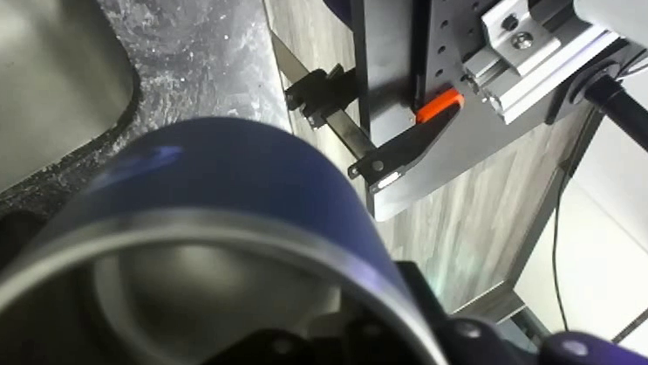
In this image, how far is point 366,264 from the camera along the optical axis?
111 mm

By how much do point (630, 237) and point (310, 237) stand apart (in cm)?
390.3

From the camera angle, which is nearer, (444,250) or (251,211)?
(251,211)

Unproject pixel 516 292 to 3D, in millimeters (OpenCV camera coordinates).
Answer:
(1554, 902, 5289)

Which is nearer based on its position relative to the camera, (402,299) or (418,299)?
(402,299)

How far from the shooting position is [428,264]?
13.251 ft

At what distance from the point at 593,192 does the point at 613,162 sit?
0.305 metres

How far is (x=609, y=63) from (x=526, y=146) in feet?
9.211

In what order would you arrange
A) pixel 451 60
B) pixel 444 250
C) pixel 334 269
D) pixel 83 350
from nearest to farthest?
1. pixel 334 269
2. pixel 83 350
3. pixel 451 60
4. pixel 444 250

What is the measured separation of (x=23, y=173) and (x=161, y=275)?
0.796 ft

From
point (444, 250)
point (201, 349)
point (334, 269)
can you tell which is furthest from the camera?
point (444, 250)

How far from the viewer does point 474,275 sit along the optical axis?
15.802 ft

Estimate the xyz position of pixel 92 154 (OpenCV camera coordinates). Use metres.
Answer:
(-0.145, -0.017, 0.392)

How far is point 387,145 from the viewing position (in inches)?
20.54

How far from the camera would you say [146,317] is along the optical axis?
192 mm

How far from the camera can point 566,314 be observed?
4.589m

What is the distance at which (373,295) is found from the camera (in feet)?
0.351

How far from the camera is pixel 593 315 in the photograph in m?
4.289

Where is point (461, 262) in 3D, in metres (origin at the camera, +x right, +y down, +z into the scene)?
(0.921, 0.543, 4.374)

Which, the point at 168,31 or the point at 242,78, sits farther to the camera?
the point at 242,78

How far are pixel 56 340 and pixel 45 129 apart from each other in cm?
27.8

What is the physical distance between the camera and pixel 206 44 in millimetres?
377

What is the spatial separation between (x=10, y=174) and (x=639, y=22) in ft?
1.295
